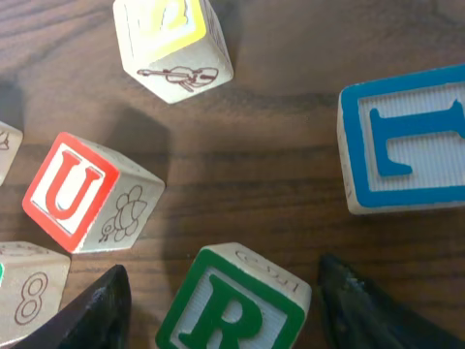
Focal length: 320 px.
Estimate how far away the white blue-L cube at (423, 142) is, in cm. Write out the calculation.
Actual size ~ 3.1 cm
Opposite edges: (412, 73), (434, 207)
Size in the image = sqrt((434 - 412)**2 + (207 - 73)**2) = 136 px
Depth = focal length * actual size / size in the image = 320 * 3.1 / 136 = 7.3 cm
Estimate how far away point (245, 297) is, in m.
0.076
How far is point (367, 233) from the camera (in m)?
0.096
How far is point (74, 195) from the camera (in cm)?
9.9
